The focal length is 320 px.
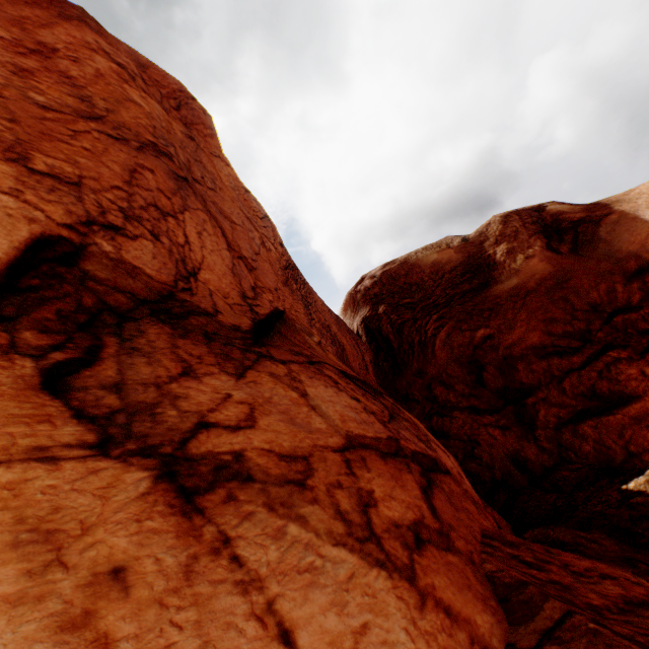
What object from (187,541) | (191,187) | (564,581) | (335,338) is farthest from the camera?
(335,338)

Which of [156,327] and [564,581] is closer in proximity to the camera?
[564,581]

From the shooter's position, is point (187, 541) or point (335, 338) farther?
point (335, 338)

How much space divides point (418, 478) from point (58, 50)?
926 centimetres

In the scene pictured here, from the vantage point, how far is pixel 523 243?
12414 millimetres

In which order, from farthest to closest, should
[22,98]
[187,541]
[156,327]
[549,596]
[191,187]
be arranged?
[191,187] > [22,98] > [156,327] > [549,596] > [187,541]

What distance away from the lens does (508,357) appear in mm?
10867

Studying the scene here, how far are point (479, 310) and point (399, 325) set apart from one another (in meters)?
3.13

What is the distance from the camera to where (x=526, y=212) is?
1336cm

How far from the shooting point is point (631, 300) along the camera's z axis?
9.55m

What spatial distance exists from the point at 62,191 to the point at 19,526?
3909 mm

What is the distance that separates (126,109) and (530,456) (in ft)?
45.5

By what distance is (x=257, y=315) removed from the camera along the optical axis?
601 centimetres

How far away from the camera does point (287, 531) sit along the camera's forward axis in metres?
2.06

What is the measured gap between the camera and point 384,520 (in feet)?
8.27

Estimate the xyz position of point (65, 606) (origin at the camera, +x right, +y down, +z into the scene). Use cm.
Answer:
(-113, 123, 141)

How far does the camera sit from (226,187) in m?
8.99

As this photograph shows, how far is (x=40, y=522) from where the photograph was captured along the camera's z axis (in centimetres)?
165

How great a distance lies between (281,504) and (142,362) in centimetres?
194

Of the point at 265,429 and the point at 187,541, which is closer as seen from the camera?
the point at 187,541

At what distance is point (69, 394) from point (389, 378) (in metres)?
11.9

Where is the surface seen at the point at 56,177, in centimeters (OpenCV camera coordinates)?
(-330, -180, 400)

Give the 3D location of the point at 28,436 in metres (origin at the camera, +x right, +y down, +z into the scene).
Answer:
(-1.85, 0.70, 2.03)
